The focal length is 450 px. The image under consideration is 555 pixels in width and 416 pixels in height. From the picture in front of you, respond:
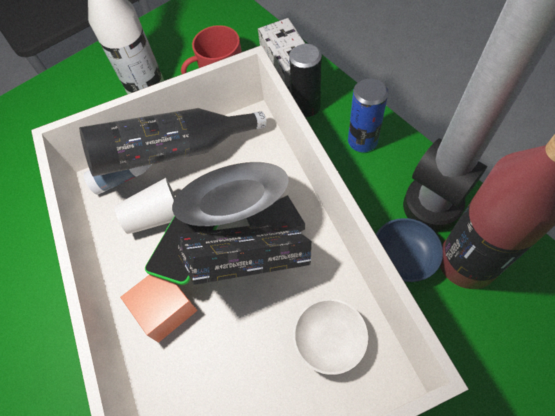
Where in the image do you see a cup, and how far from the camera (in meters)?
(146, 208), 0.695 meters

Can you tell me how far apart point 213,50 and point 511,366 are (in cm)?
75.7

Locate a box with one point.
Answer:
(243, 252)

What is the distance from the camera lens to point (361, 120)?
714 mm

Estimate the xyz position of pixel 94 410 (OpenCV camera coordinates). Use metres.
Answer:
(-0.211, 0.233, 0.513)

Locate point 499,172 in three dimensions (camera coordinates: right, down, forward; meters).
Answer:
(0.238, -0.038, 0.480)

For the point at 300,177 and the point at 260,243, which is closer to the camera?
the point at 260,243

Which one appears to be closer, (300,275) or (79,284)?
(79,284)

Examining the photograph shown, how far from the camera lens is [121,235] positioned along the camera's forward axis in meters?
0.748

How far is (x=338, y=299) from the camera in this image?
2.202ft

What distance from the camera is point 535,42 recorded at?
0.414 m

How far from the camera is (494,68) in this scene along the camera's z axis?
0.452m

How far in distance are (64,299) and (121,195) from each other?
0.633 feet

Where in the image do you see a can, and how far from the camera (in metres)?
(306, 78), 0.742 metres

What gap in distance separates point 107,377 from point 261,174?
356 millimetres

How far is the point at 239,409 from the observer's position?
2.004ft

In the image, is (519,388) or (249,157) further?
(249,157)

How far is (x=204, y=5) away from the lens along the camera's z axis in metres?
1.005

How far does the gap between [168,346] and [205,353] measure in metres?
0.057

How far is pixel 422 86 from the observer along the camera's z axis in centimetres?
170.7
